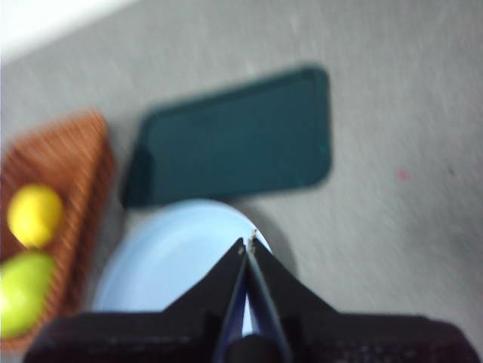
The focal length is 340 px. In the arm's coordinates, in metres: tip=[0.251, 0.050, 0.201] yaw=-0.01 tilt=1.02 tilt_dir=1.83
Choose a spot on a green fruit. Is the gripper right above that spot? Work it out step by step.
Green fruit: pixel (27, 271)
Where the gripper would land: (343, 342)
Error right in the picture ≈ -0.299 m
Error up in the picture ≈ 0.073 m
Picture right, in the arm's axes = (cos(yaw), sin(yaw)) = (cos(-0.01), sin(-0.01)) = (1.000, -0.010)
Picture up, in the arm's axes = (-sin(yaw), cos(yaw)) = (0.010, 1.000)
Move = error right * picture right + error up * picture up = -0.299 * (1.000, -0.010) + 0.073 * (0.010, 1.000) = (-0.298, 0.076) m
Goal = tip + move = (0.251, 0.050) + (-0.298, 0.076) = (-0.047, 0.126) m
Distance to move = sqrt((-0.298)^2 + 0.076^2) = 0.308 m
Lined up (within 0.02 m)? 0.308 >= 0.02, so no
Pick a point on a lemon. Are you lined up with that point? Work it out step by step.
Lemon: pixel (35, 208)
Where the gripper would land: (343, 342)
Error right in the picture ≈ -0.348 m
Error up in the picture ≈ 0.166 m
Picture right, in the arm's axes = (cos(yaw), sin(yaw)) = (cos(-0.01), sin(-0.01)) = (1.000, -0.010)
Picture up, in the arm's axes = (-sin(yaw), cos(yaw)) = (0.010, 1.000)
Move = error right * picture right + error up * picture up = -0.348 * (1.000, -0.010) + 0.166 * (0.010, 1.000) = (-0.346, 0.169) m
Goal = tip + move = (0.251, 0.050) + (-0.346, 0.169) = (-0.095, 0.219) m
Distance to move = sqrt((-0.346)^2 + 0.169^2) = 0.385 m
Lined up (within 0.02 m)? 0.385 >= 0.02, so no
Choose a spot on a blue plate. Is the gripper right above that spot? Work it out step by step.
Blue plate: pixel (171, 251)
Where the gripper would land: (343, 342)
Error right in the picture ≈ -0.172 m
Error up in the picture ≈ 0.100 m
Picture right, in the arm's axes = (cos(yaw), sin(yaw)) = (cos(-0.01), sin(-0.01)) = (1.000, -0.010)
Picture up, in the arm's axes = (-sin(yaw), cos(yaw)) = (0.010, 1.000)
Move = error right * picture right + error up * picture up = -0.172 * (1.000, -0.010) + 0.100 * (0.010, 1.000) = (-0.171, 0.102) m
Goal = tip + move = (0.251, 0.050) + (-0.171, 0.102) = (0.080, 0.152) m
Distance to move = sqrt((-0.171)^2 + 0.102^2) = 0.199 m
Lined up (within 0.02 m)? 0.199 >= 0.02, so no
